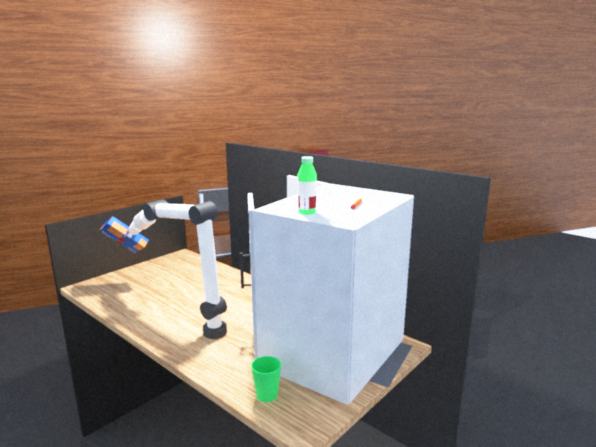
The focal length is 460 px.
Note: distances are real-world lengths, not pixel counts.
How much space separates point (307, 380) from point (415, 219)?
841 mm

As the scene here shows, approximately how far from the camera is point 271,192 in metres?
2.412

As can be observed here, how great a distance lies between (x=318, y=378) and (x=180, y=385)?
5.132 ft

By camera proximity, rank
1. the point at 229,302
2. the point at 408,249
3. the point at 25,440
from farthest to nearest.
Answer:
the point at 25,440, the point at 229,302, the point at 408,249

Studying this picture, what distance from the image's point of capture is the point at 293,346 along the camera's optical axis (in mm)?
1353

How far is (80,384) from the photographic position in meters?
2.181

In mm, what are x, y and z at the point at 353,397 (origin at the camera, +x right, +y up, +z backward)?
(159, -497, -1316)

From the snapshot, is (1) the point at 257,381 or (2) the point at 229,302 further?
(2) the point at 229,302

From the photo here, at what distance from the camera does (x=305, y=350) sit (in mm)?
1333

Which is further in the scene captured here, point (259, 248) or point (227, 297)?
point (227, 297)

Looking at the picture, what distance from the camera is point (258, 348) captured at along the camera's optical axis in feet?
4.734

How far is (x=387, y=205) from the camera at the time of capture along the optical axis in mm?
1358

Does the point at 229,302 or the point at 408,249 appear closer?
the point at 408,249

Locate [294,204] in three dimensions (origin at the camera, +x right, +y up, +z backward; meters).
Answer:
(-0.010, 0.056, -1.369)

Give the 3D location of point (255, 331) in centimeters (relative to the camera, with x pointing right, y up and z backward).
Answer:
(-13.1, -33.8, -143.4)

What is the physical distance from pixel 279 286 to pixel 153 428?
57.43 inches

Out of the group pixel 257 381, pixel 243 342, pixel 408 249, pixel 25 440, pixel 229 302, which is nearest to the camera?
pixel 257 381

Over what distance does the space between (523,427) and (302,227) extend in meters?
1.855

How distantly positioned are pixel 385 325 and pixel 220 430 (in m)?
1.292

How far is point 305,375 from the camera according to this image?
53.46 inches

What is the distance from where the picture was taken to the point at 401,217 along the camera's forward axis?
4.594 ft

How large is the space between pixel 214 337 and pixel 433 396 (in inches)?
41.00

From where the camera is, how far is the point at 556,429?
229.2cm
